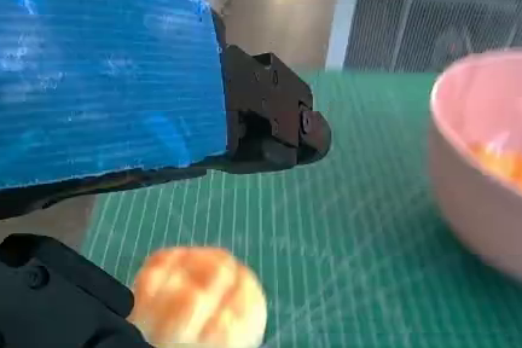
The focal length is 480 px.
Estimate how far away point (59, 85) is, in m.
0.062
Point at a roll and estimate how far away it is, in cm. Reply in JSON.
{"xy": [201, 307], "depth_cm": 23.6}
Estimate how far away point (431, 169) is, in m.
0.296
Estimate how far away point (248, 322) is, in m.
0.242
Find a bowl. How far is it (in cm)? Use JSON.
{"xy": [520, 228], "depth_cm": 23.9}
